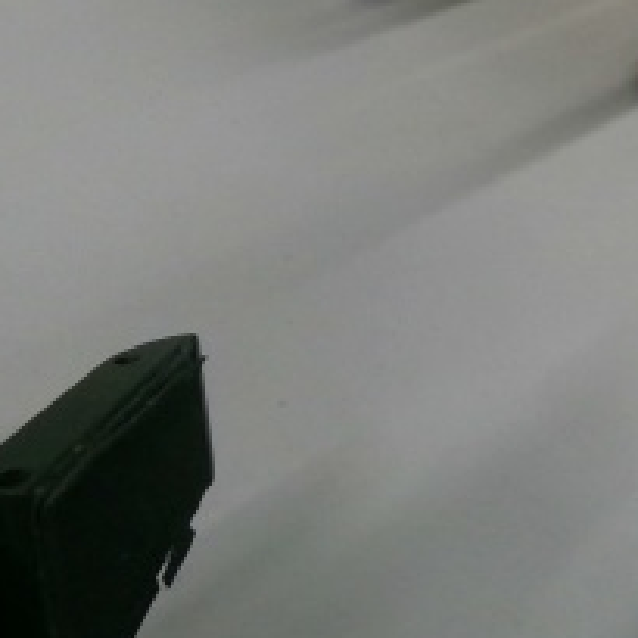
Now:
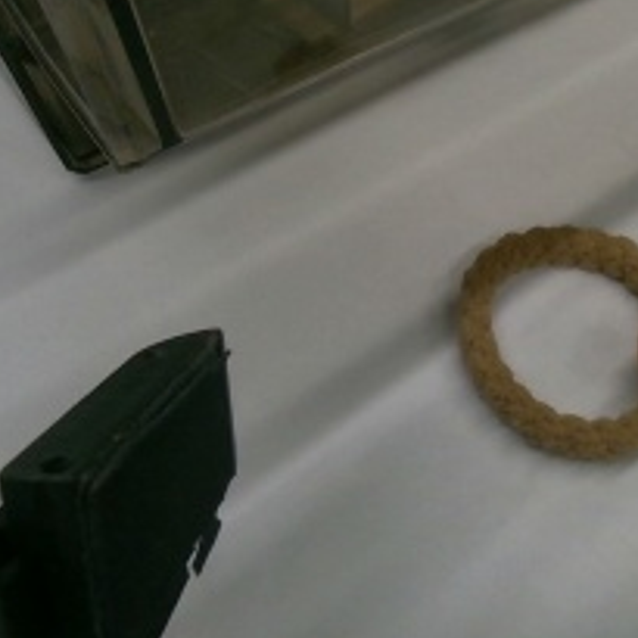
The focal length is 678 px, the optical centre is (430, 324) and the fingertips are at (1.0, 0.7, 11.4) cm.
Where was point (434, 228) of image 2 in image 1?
[622, 36]
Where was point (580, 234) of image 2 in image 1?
out of view
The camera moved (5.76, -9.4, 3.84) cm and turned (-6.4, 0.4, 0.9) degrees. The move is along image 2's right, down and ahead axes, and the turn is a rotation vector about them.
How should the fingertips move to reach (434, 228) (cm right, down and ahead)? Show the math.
Same point in image 1: (622, 36)
Lens distortion: small
Corrected for the turn = (622, 36) rotated by (6.4, -0.4, -0.9) degrees = (622, -61)
Disparity in y = -61 - 228 = -289 px
Pixels from centre = -61 - 324 = -385 px
Depth = (focal length * move down - pixels from centre * move ahead) / disparity = (678 * (-9.4) - (-385) * 3.84) / (-289) = (-6373.2 - (-1478.4)) / (-289) = -4894.8 / (-289) = 16.9 cm
Right of the camera = (x - centre x) * depth / focal length = (434 - 430) * 16.9 / 678 = 0.1 cm
Down from the camera = (y - centre y) * depth / focal length = (228 - 324) * 16.9 / 678 = -2.4 cm
Offset = (right, down, depth) - fingertips = (0.1, -2.4, 16.9) - (1.0, 0.7, 11.4) = (-0.9, -3.1, 5.5) cm
Would closing now pinch that exact spot? no
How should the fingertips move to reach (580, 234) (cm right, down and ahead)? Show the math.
Same point in image 1: out of view, so can't triangulate
Estimated depth: about 16.1 cm
Right of the camera = (x - centre x) * depth / focal length = (580 - 430) * 16.1 / 678 = 3.6 cm
Down from the camera = (y - centre y) * depth / focal length = (234 - 324) * 16.1 / 678 = -2.1 cm
Offset = (right, down, depth) - fingertips = (3.6, -2.1, 16.1) - (1.0, 0.7, 11.4) = (2.6, -2.8, 4.7) cm
Would closing now pinch that exact spot? no
